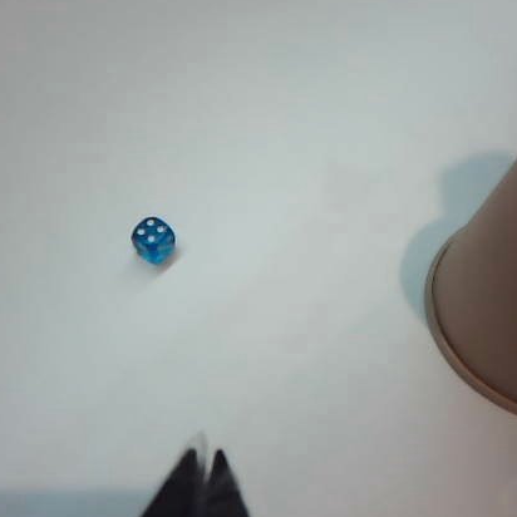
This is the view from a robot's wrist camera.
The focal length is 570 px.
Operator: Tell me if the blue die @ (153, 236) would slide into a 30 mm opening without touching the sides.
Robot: Yes
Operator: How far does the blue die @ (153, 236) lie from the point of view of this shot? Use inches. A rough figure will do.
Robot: Roughly 8 in
